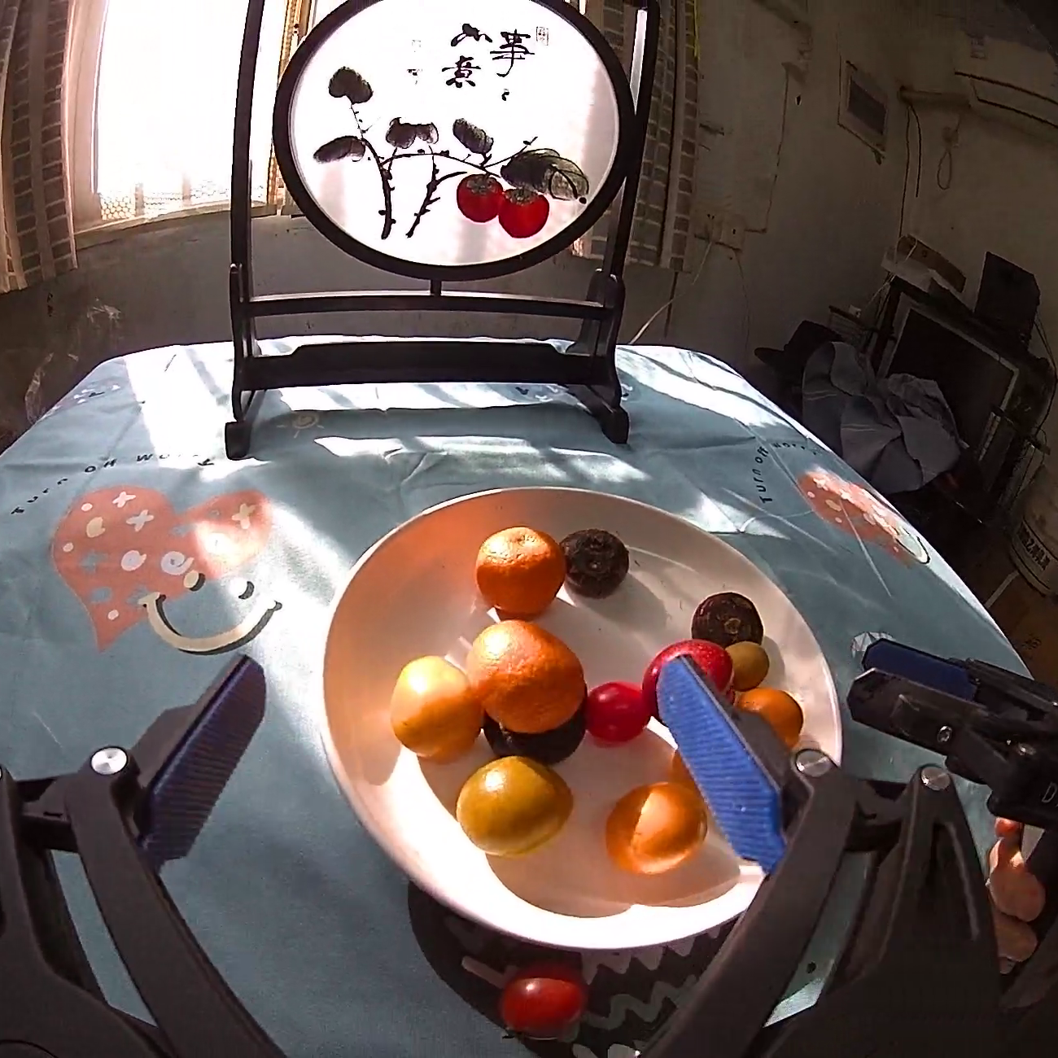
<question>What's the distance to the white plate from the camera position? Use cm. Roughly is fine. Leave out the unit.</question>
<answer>29</answer>
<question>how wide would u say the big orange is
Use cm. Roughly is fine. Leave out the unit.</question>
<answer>4</answer>
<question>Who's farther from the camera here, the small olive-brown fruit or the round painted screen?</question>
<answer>round painted screen</answer>
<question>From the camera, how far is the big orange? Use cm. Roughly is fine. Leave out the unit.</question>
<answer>16</answer>
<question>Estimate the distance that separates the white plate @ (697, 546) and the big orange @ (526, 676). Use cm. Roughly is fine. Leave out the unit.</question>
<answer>18</answer>
